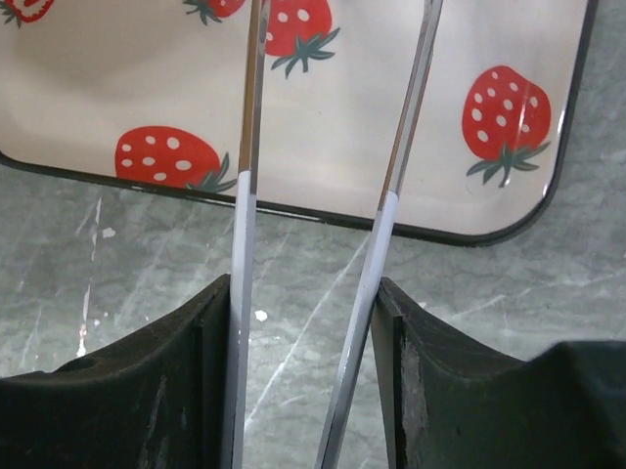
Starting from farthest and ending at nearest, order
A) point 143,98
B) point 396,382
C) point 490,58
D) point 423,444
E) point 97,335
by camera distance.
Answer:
point 97,335 > point 143,98 > point 490,58 > point 396,382 > point 423,444

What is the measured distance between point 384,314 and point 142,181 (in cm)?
19.5

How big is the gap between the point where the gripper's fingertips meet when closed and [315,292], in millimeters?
110

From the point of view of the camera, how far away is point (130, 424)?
0.205 feet

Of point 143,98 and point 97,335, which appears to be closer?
point 143,98

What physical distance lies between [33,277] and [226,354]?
0.760ft

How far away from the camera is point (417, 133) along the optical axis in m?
0.24

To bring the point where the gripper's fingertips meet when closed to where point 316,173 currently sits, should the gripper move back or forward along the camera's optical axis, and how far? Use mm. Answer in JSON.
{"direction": "forward", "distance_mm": 100}

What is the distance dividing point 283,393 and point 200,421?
0.18 m

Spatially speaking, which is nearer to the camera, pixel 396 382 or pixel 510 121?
pixel 396 382

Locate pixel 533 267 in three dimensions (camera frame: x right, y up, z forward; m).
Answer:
(0.126, -0.019, 0.238)

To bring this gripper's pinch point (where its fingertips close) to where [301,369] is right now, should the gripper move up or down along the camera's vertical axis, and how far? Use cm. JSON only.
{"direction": "down", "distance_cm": 6.6}

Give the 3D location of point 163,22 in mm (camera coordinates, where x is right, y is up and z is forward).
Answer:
(-90, 128, 256)

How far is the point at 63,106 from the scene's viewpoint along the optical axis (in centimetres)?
26.9

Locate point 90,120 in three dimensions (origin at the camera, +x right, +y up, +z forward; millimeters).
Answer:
(-139, 71, 267)

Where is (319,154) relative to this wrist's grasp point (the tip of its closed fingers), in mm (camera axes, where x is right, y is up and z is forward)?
(6, 64, 99)

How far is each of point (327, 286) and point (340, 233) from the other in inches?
1.32

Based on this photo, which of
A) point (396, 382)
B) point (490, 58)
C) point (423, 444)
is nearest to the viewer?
point (423, 444)

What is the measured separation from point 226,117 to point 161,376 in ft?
0.67

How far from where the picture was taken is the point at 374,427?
260 millimetres

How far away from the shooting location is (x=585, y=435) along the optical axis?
0.100ft

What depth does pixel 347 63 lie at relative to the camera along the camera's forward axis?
241 mm

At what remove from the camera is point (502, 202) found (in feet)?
0.76

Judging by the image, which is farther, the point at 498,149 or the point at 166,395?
the point at 498,149

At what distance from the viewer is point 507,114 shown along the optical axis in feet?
0.76

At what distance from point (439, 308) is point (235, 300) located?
154 mm

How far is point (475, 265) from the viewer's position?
24.3 cm
